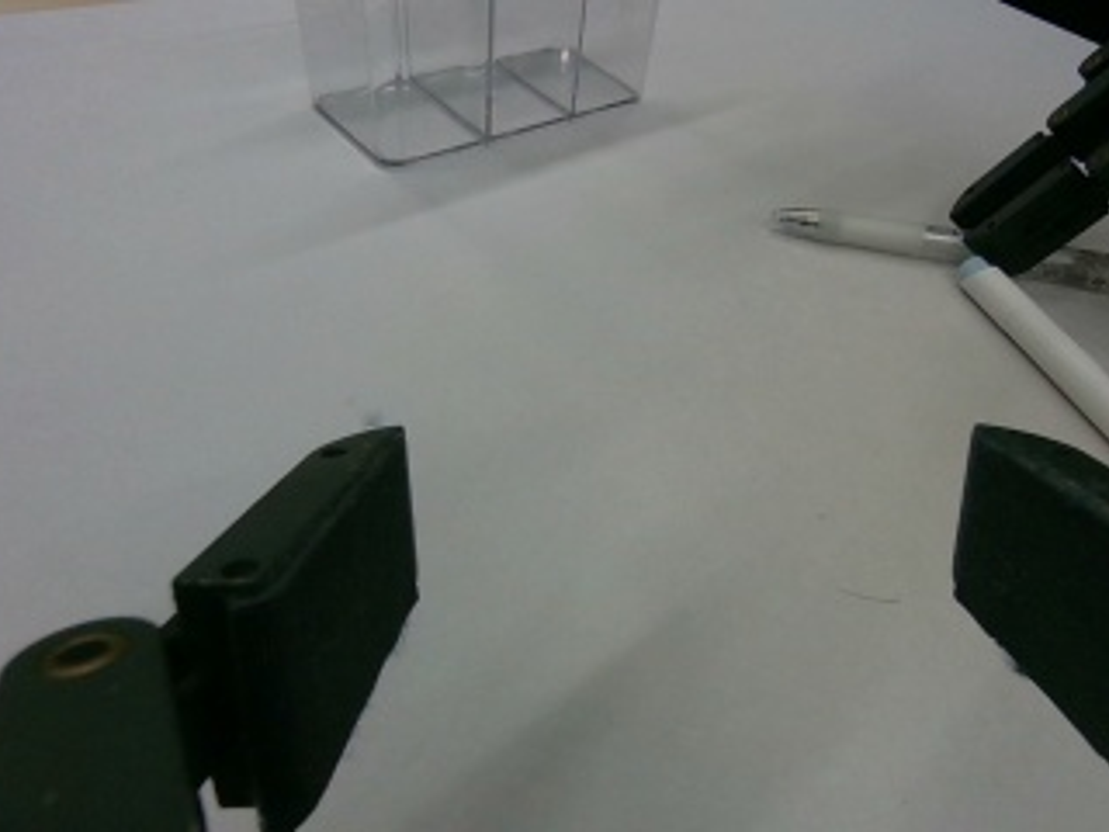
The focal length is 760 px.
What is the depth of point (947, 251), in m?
0.272
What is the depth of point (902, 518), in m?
0.192
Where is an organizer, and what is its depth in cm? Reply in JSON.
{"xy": [441, 74], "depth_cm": 25.2}
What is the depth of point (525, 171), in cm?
27.8
